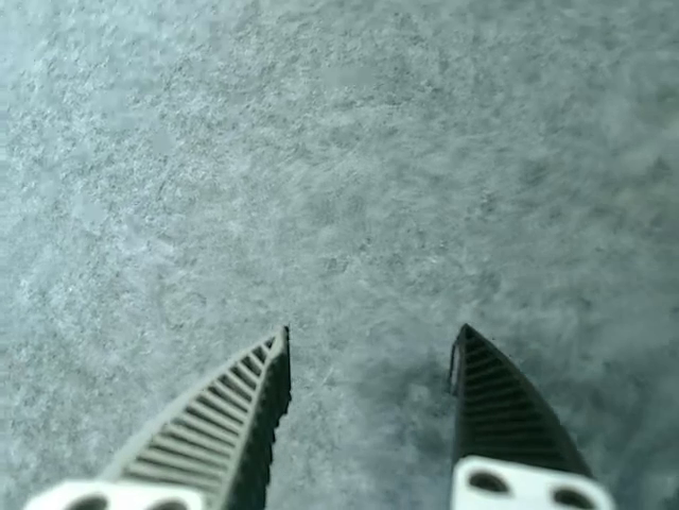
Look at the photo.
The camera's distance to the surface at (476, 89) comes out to 0.174 m.
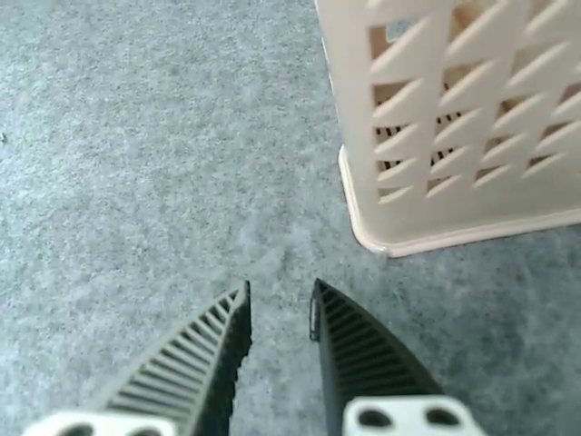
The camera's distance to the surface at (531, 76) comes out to 0.099 m.
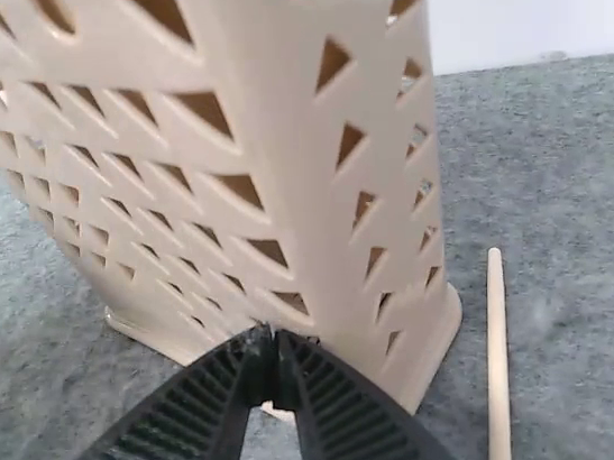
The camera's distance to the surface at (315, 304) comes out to 0.109 m.
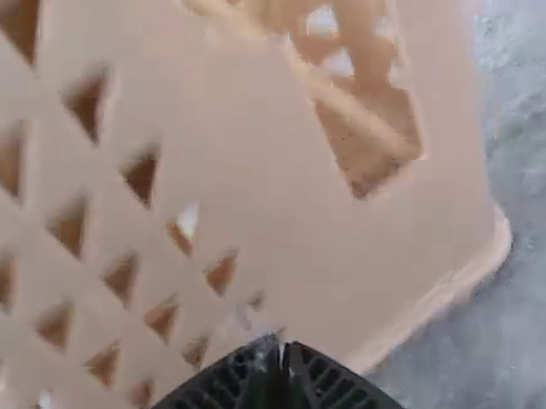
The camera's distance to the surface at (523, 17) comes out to 0.250 m.
